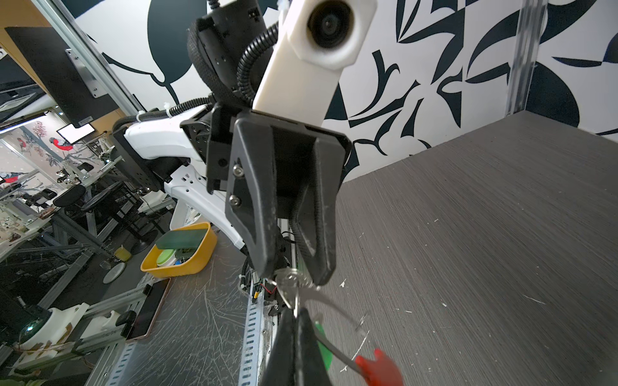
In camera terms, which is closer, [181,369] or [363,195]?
[181,369]

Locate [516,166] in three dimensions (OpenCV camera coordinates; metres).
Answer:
(0.505, -0.063, 0.493)

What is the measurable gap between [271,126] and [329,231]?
0.219ft

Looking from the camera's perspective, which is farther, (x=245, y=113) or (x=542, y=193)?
(x=542, y=193)

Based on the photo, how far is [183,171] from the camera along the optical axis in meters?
0.438

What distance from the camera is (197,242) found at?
70.3 cm

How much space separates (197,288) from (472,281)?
2.113ft

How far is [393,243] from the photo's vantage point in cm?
48.0

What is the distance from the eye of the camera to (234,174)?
13.4cm

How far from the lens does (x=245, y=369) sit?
16.30 inches

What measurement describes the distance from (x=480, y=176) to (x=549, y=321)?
30.6 cm

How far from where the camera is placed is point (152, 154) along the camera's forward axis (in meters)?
0.378

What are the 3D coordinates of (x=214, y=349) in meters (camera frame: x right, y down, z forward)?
(-0.174, 0.313, 0.469)

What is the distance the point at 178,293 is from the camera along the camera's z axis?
2.090ft

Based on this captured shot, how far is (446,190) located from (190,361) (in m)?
0.689

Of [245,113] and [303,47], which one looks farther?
[245,113]

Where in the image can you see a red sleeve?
[377,367]

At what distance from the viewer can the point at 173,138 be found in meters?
0.317
